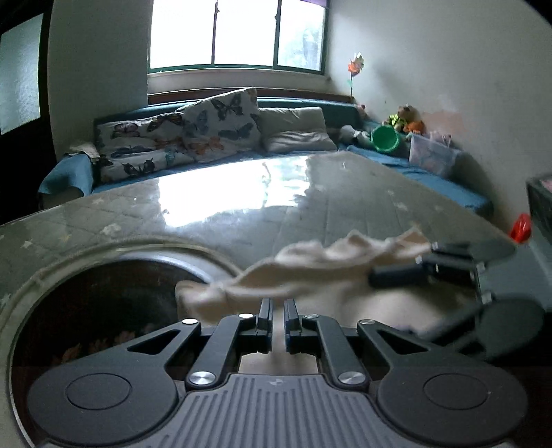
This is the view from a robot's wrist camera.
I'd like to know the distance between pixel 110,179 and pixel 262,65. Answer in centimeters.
206.5 cm.
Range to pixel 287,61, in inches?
94.2 in.
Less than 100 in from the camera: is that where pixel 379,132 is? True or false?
True.
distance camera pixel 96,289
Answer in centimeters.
20.8 cm.
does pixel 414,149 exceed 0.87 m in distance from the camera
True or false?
True.
